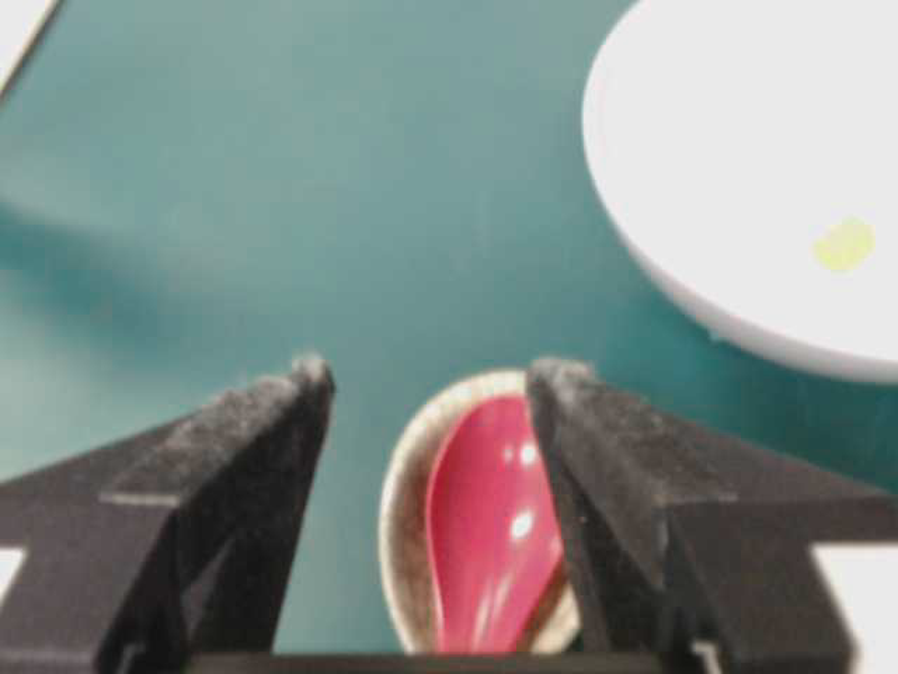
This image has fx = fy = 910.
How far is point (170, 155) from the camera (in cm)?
33.1
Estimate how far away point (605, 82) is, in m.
0.251
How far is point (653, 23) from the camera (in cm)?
26.8
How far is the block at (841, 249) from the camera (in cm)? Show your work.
True size ≈ 1.7 cm
Edges: (823, 266), (868, 225)
Size in the image = √((868 - 823)² + (266 - 225)²) = 61 px
Depth = focal length · true size / size in the image = 910 · 1.7 / 61 = 25.4 cm
